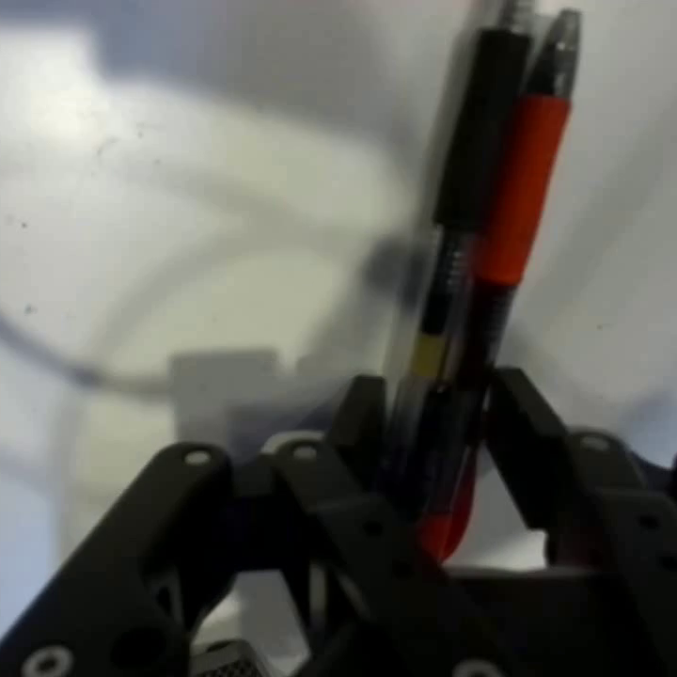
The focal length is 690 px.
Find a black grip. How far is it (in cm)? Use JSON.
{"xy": [500, 53], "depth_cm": 13.3}
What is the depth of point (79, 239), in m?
0.148
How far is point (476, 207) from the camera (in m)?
0.142
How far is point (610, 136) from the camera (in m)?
0.153
